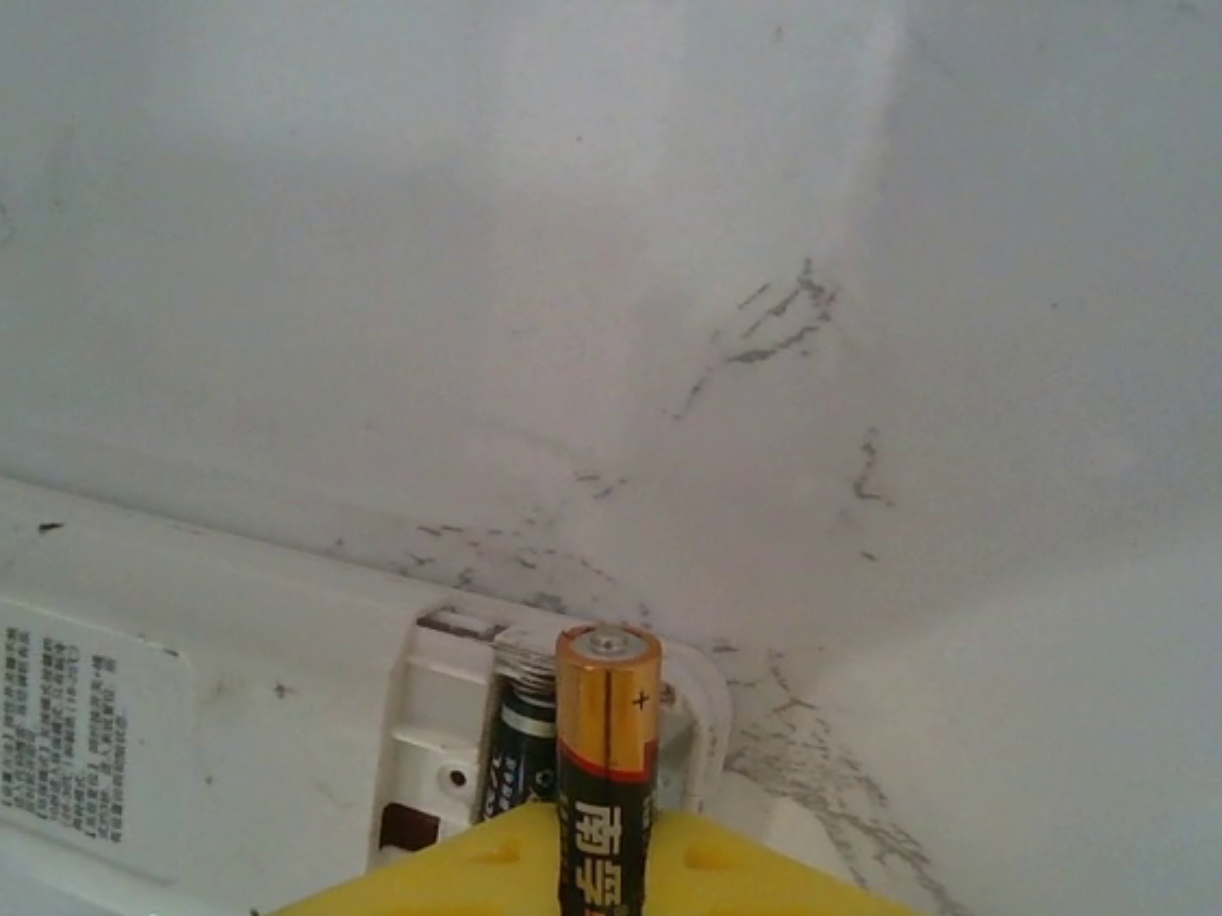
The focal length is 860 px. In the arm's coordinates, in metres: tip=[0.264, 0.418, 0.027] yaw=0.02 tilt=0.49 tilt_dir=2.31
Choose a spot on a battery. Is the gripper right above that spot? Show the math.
Battery: at (606, 663)
Where the gripper would land: (604, 857)
Gap right in the image ≈ 0.004 m
Gap up in the image ≈ 0.025 m
Image right, in the arm's axes = (cos(yaw), sin(yaw)) = (cos(0.02), sin(0.02)) = (1.000, 0.020)
Image up, in the arm's axes = (-sin(yaw), cos(yaw)) = (-0.020, 1.000)
Move = gap right * image right + gap up * image up = 0.004 * (1.000, 0.020) + 0.025 * (-0.020, 1.000) = (0.004, 0.025) m
New position = tip + move = (0.264, 0.418) + (0.004, 0.025) = (0.268, 0.443) m
Distance to move = sqrt(0.004^2 + 0.025^2) = 0.025 m
Lined up (within 0.02 m)? 0.025 >= 0.02, so no
